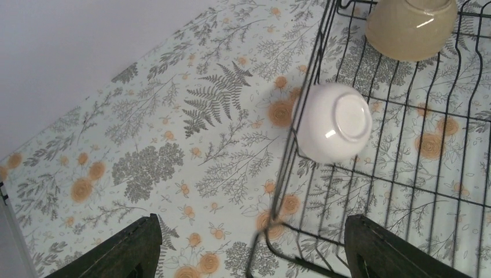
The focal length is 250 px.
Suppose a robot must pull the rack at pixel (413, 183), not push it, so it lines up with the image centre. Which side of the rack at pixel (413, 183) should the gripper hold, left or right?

Left

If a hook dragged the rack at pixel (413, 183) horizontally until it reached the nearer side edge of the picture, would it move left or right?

Right

